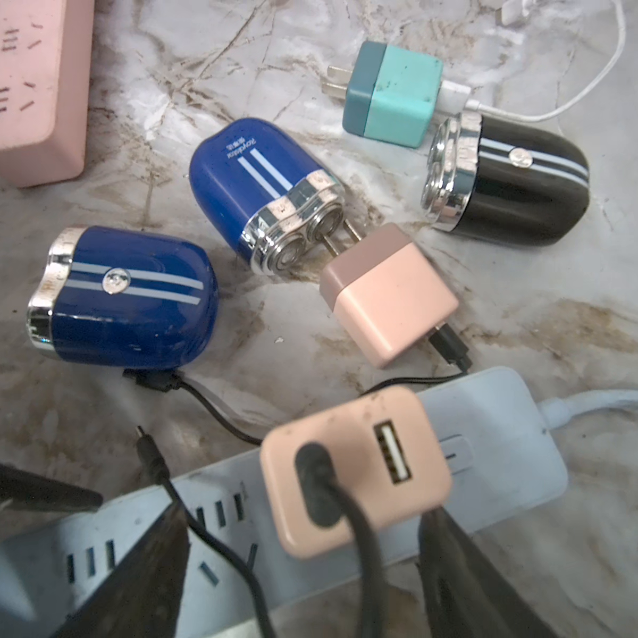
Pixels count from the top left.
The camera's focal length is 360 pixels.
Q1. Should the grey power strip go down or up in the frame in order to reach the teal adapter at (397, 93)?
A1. Up.

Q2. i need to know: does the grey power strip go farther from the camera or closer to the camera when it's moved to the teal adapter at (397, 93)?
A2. Farther.

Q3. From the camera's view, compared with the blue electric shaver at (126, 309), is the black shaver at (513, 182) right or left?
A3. Right.

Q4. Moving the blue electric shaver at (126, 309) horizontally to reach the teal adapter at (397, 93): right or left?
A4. Right.

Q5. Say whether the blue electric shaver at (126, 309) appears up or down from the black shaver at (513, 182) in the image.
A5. Down.

